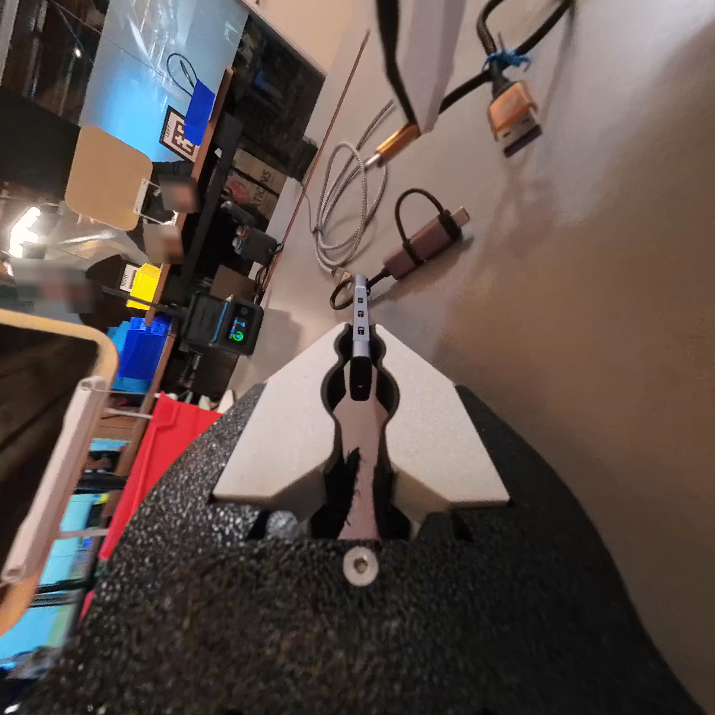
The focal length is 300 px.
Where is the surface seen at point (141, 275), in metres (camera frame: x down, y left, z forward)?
(-0.447, 1.178, 1.635)

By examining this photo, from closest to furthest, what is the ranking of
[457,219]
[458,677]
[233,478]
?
1. [458,677]
2. [233,478]
3. [457,219]

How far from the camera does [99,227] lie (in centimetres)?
301.0

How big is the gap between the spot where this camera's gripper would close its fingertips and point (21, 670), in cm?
416.3

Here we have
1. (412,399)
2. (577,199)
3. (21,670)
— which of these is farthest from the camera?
(21,670)

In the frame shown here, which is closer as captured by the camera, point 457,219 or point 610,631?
point 610,631

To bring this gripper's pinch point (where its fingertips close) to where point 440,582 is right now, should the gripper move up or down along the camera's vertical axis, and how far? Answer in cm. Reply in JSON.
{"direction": "down", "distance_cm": 5.1}

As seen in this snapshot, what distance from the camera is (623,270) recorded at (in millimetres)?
100

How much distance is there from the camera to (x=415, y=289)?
7.21 inches

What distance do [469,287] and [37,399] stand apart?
0.48m

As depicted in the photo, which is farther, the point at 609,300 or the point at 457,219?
the point at 457,219

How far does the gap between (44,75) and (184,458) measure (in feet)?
13.97

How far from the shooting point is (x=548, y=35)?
0.15 meters

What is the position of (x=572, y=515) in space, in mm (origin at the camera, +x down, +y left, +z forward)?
(32, -44, 61)

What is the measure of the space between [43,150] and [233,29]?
2959mm

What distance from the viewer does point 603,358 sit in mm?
98

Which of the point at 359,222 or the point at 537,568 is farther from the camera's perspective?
the point at 359,222

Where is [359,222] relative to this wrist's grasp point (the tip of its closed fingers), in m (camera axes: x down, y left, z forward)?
(-0.107, -0.001, 0.120)

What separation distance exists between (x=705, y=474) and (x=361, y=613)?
0.299ft

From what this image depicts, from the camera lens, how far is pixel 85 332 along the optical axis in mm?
381

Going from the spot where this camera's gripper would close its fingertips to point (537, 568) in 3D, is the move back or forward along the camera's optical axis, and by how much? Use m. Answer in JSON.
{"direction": "back", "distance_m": 0.099}

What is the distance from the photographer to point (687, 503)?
0.247ft

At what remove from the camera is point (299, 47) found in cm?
305.5

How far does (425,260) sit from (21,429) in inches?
18.30

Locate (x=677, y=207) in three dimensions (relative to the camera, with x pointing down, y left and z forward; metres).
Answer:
(-0.047, -0.099, 0.093)

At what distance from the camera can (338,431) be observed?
8.0 centimetres

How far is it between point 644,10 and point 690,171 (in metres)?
0.08
